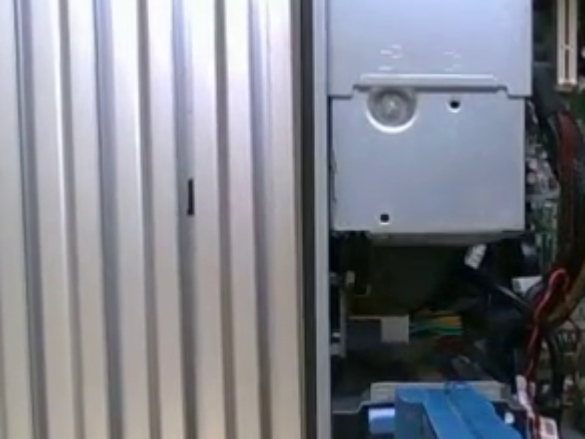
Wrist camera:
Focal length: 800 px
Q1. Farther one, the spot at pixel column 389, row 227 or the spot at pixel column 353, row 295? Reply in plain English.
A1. It's the spot at pixel column 353, row 295.

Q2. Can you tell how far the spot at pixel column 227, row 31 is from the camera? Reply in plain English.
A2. Somewhere near 45.3cm.

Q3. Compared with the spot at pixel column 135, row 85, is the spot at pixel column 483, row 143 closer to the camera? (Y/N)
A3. Y.

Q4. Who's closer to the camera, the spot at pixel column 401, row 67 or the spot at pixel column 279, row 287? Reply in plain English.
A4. The spot at pixel column 401, row 67, I think.

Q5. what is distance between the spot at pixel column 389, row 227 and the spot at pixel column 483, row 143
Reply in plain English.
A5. It's about 4.1cm.

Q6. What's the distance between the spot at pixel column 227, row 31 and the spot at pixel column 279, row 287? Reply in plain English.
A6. Best guess: 14.0cm.

